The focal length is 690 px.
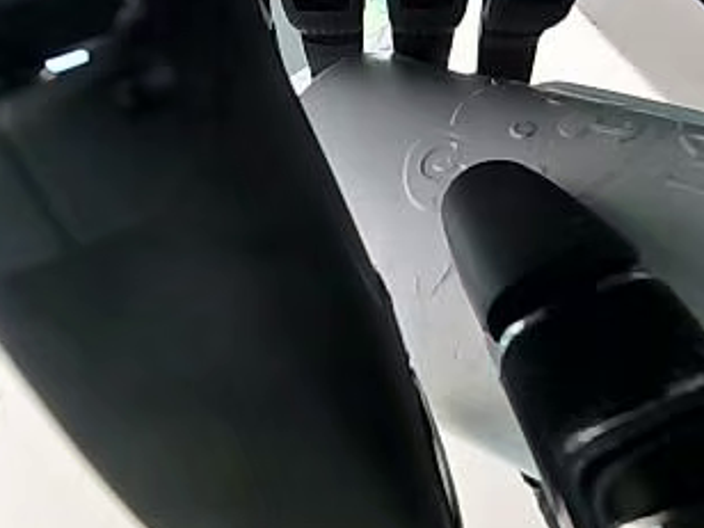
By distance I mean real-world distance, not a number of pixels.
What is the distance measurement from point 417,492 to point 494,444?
3.8cm

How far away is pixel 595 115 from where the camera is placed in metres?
0.117

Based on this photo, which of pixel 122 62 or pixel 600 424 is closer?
pixel 122 62

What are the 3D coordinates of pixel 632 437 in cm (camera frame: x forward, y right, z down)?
(7.1, 2.8, 1.8)

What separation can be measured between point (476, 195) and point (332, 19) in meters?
0.048

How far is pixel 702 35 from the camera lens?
0.862 feet

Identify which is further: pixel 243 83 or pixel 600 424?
pixel 600 424

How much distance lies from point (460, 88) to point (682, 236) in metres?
0.055

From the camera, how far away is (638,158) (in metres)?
0.109

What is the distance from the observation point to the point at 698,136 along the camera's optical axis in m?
0.107

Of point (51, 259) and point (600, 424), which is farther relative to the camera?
point (600, 424)

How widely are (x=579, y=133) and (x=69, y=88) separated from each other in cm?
9.3

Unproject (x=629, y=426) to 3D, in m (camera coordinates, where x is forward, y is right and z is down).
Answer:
(0.072, 0.028, 0.017)

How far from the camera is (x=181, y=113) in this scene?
1.83 inches

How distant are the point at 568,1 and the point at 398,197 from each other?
1.87 inches

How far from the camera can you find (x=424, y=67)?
0.464ft

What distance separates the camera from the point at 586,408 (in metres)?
0.075

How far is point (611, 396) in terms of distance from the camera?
74 mm

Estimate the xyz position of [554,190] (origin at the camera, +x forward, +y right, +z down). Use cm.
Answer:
(9.7, 2.9, -1.0)

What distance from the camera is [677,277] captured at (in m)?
0.095

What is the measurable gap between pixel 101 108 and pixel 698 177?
91mm
